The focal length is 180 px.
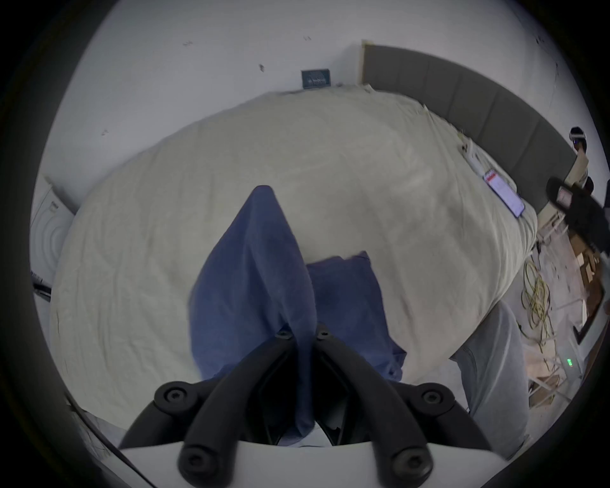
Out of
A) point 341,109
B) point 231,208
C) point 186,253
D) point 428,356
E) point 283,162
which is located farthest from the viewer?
point 341,109

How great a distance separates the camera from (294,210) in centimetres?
29.3

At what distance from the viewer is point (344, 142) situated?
387 mm

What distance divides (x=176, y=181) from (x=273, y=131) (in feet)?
0.978

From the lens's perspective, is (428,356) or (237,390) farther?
(428,356)

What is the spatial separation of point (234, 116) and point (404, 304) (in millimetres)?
824

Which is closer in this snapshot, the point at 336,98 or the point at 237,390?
the point at 237,390

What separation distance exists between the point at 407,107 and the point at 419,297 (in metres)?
0.737

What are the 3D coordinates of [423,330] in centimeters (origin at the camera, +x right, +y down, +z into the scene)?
(15.8, 11.5, 19.0)

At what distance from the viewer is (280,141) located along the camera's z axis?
1.334 feet

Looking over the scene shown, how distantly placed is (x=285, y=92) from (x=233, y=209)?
0.881 metres

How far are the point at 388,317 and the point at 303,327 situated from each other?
0.157m

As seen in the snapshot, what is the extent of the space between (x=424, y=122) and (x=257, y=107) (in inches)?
25.88

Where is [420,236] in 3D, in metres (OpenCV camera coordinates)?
(0.190, -0.013, 0.259)

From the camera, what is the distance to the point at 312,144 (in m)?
0.389

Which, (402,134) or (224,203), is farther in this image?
(402,134)

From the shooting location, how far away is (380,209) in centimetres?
28.8

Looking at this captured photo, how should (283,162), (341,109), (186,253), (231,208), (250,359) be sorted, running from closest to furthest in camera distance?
(250,359)
(186,253)
(231,208)
(283,162)
(341,109)

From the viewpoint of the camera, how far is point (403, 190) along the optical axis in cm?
31.0

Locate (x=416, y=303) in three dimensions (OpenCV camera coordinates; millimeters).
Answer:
(153, 82, 209)

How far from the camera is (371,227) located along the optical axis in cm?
27.2

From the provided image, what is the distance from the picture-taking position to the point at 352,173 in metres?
0.333

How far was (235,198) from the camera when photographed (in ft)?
1.033
